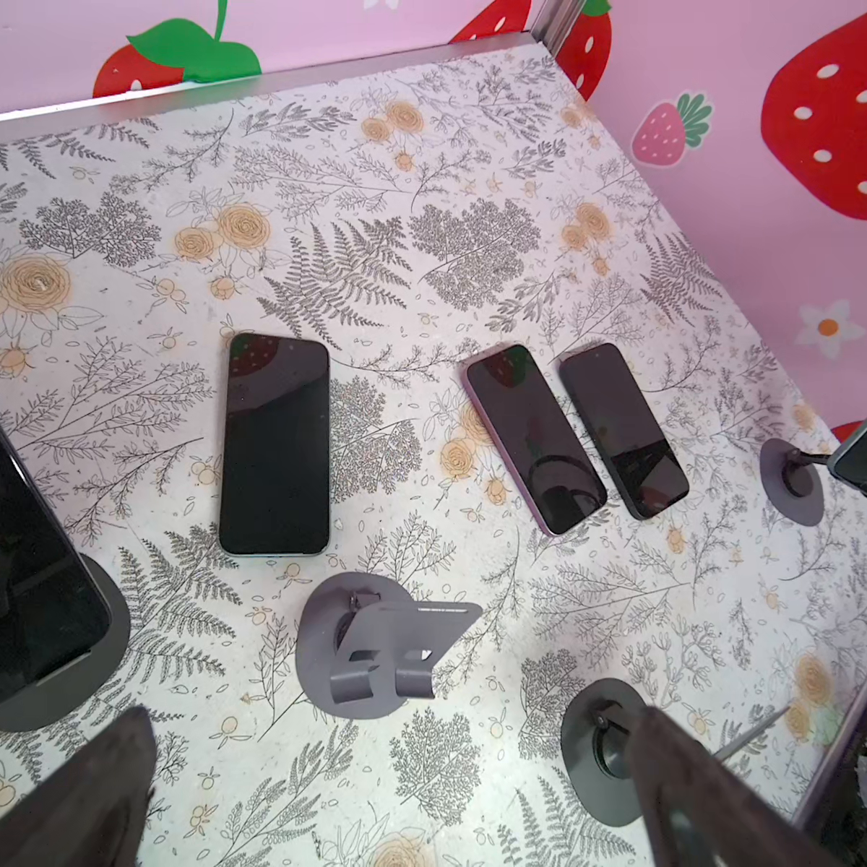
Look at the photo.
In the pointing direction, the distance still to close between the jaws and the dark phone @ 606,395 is 0.331 m.
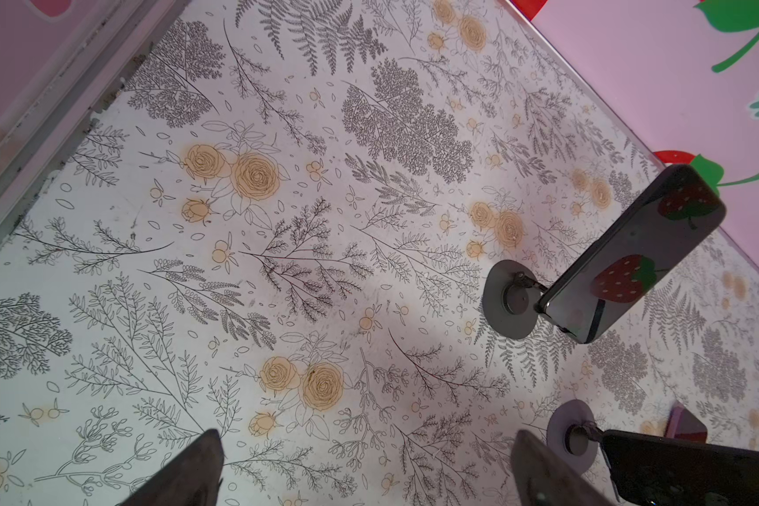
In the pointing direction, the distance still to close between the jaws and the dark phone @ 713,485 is 0.080 m.
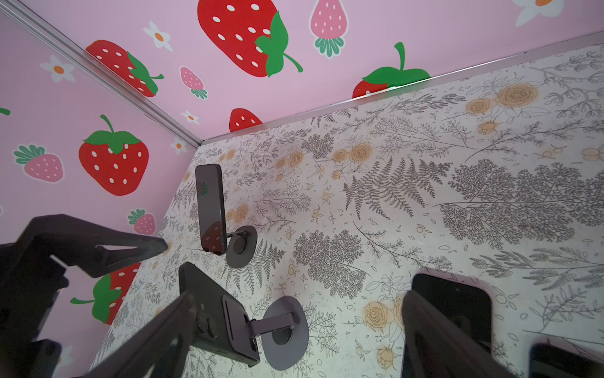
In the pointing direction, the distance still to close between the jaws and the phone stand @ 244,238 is 0.290 m.
